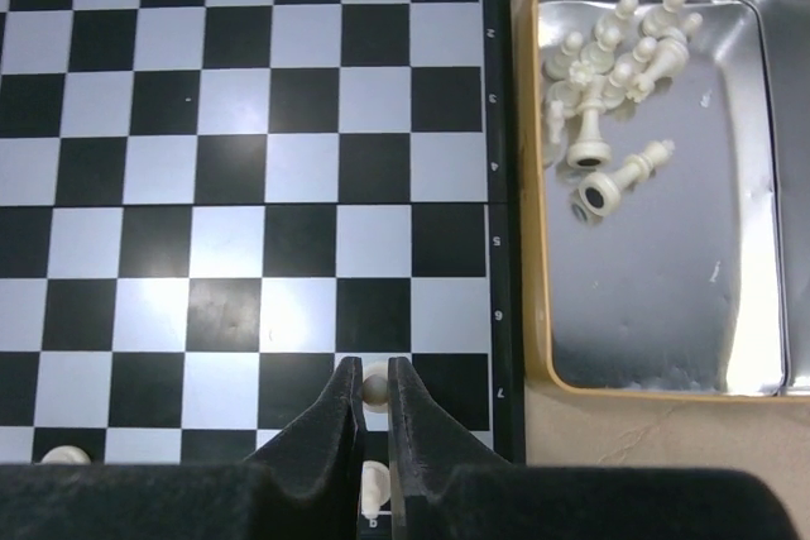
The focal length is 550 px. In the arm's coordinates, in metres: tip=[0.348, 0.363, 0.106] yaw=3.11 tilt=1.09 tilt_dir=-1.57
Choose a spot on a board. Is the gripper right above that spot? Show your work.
Board: at (202, 209)
Going straight down, the gripper lands at: (389, 385)
Gap right in the picture ≈ -0.080 m
Gap up in the picture ≈ 0.074 m
Picture right, in the arm's axes = (cos(yaw), sin(yaw)) = (cos(3.11), sin(3.11)) = (-1.000, 0.032)
Picture up, in the arm's axes = (-sin(yaw), cos(yaw)) = (-0.032, -1.000)
Move = gap right × picture right + gap up × picture up = -0.080 × (-1.000, 0.032) + 0.074 × (-0.032, -1.000) = (0.078, -0.077) m
Goal = tip + move = (0.348, 0.363) + (0.078, -0.077) = (0.426, 0.286) m
Distance to move = √(0.078² + (-0.077)²) = 0.110 m
Lined up (within 0.02 m)? 0.110 ≥ 0.02, so no
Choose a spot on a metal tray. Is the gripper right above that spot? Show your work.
Metal tray: at (708, 285)
Going straight down, the gripper lands at: (389, 385)
Gap right in the picture ≈ 0.140 m
Gap up in the picture ≈ 0.043 m
Picture right, in the arm's axes = (cos(yaw), sin(yaw)) = (cos(3.11), sin(3.11)) = (-1.000, 0.032)
Picture up, in the arm's axes = (-sin(yaw), cos(yaw)) = (-0.032, -1.000)
Move = gap right × picture right + gap up × picture up = 0.140 × (-1.000, 0.032) + 0.043 × (-0.032, -1.000) = (-0.141, -0.039) m
Goal = tip + move = (0.348, 0.363) + (-0.141, -0.039) = (0.207, 0.324) m
Distance to move = √((-0.141)² + (-0.039)²) = 0.146 m
Lined up (within 0.02 m)? 0.146 ≥ 0.02, so no
